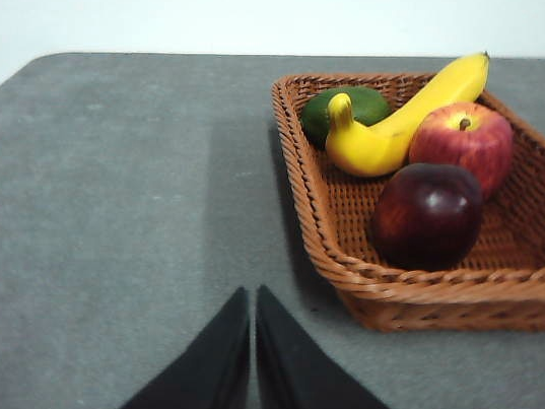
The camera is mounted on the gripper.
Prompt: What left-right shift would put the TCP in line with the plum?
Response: right by 3.8 in

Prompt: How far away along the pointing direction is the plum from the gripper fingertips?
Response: 5.2 in

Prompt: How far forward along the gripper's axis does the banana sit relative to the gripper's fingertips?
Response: 10.9 in

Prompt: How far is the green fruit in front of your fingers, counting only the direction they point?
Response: 11.7 in

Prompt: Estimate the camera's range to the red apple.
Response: 12.3 in

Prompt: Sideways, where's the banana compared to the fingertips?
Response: right by 5.0 in

